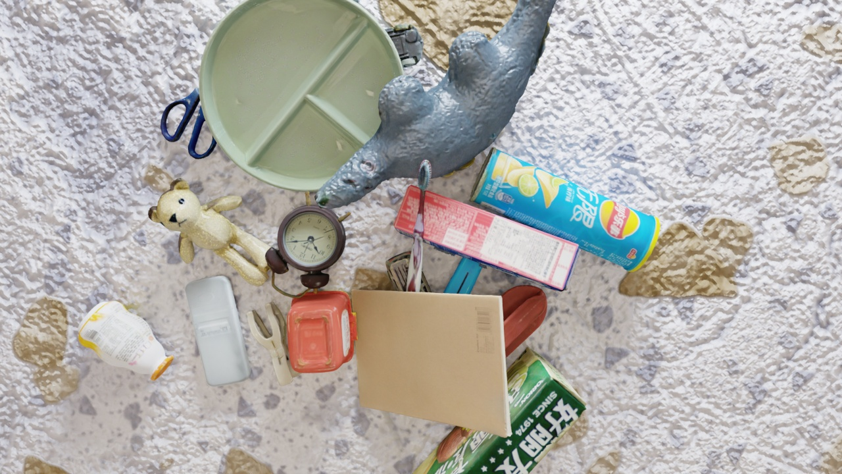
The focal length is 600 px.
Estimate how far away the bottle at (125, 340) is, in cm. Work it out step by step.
Opposite edges: (87, 313), (165, 370)
Actual size across the line of sight: about 11.6 cm
Size in the image = sqrt((165 - 87)^2 + (370 - 313)^2) = 97 px
Distance from the camera = focal length * actual size / size in the image = 600 * 11.6 / 97 = 71.8 cm
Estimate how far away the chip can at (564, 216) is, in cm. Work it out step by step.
Opposite edges: (478, 175), (652, 250)
Actual size across the line of sight: about 22.2 cm
Size in the image = sqrt((652 - 478)^2 + (250 - 175)^2) = 189 px
Distance from the camera = focal length * actual size / size in the image = 600 * 22.2 / 189 = 70.5 cm
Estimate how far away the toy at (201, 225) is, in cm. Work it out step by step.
Opposite edges: (149, 209), (269, 248)
Actual size across the line of sight: about 15.0 cm
Size in the image = sqrt((269 - 149)^2 + (248 - 209)^2) = 126 px
Distance from the camera = focal length * actual size / size in the image = 600 * 15.0 / 126 = 71.4 cm
